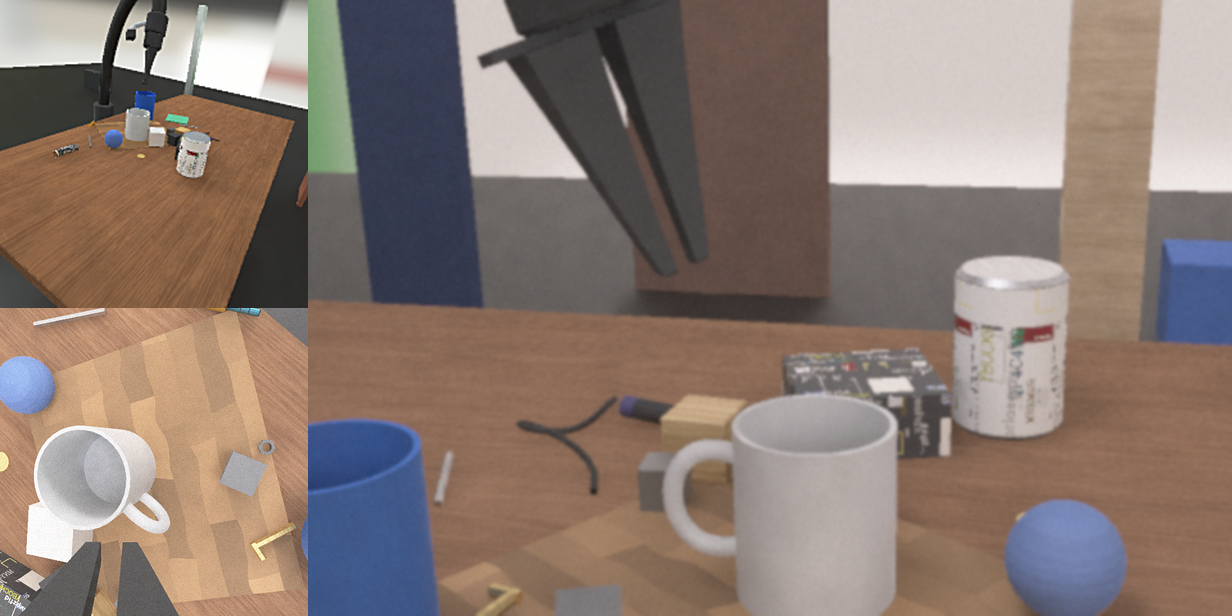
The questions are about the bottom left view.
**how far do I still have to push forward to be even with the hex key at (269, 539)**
The hex key at (269, 539) is 5.0 inches ahead.

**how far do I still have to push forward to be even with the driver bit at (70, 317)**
The driver bit at (70, 317) is 8.4 inches ahead.

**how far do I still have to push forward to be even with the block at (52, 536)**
The block at (52, 536) is 5.5 inches ahead.

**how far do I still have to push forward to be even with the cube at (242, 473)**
The cube at (242, 473) is 4.8 inches ahead.

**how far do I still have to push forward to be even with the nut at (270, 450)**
The nut at (270, 450) is 5.4 inches ahead.

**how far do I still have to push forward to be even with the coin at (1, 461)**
The coin at (1, 461) is 8.7 inches ahead.

